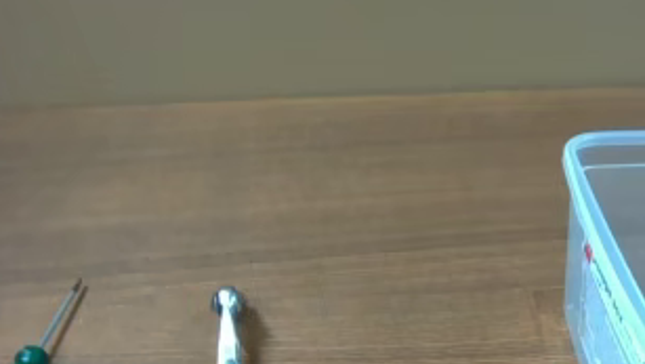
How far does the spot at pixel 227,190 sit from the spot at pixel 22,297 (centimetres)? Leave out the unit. 14.9
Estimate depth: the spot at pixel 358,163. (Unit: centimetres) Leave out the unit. 51.3
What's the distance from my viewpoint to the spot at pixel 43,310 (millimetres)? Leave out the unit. 393
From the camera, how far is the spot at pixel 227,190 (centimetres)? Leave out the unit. 49.1
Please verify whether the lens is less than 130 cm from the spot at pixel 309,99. Yes.
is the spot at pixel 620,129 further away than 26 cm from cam Yes.
